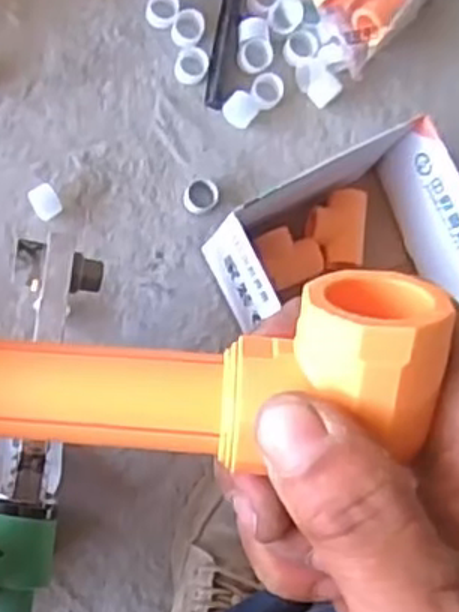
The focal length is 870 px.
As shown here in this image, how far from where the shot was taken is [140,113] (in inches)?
31.83

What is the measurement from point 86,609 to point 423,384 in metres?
0.584

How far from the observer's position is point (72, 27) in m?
0.808

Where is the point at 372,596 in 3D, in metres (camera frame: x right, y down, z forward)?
(0.031, 0.063, 0.185)

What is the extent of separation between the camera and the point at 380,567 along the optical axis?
18.4 cm

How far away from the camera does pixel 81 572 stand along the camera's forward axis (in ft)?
2.343

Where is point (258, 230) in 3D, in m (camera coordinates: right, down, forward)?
(0.022, -0.059, 0.738)

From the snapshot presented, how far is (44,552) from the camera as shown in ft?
1.991

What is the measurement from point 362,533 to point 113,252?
0.614 meters

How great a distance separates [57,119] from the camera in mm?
787

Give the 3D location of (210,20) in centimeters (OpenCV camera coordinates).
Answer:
(-2.1, -25.1, 82.8)

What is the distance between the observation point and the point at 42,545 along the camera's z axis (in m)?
0.606

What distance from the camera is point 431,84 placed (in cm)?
88.4

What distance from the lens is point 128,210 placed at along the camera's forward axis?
0.788 metres

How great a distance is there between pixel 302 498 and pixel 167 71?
0.680m
